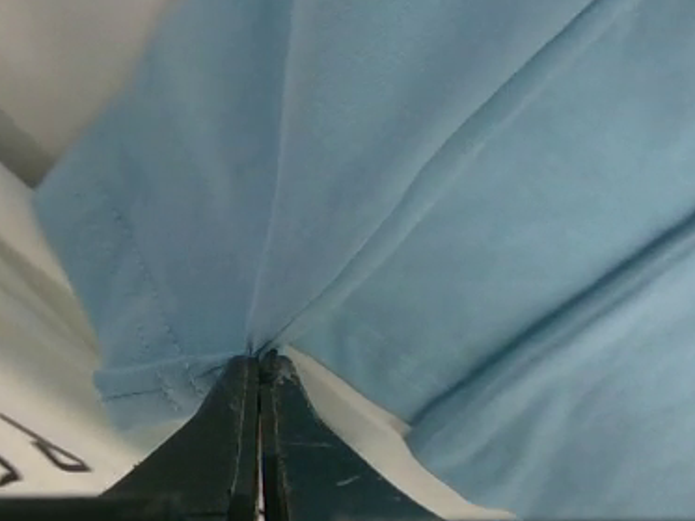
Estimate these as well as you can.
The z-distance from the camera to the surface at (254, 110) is 161 mm.
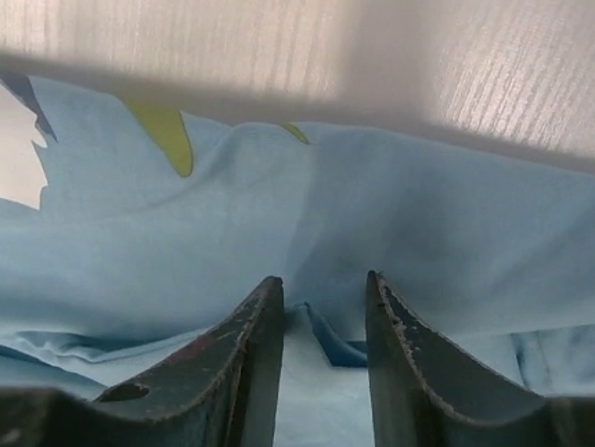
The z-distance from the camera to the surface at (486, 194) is 145 mm.
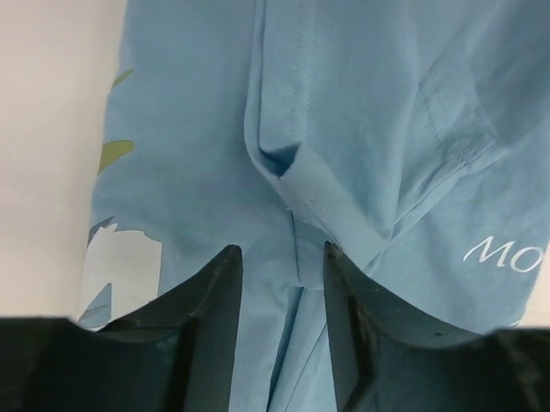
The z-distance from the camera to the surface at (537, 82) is 182 mm.
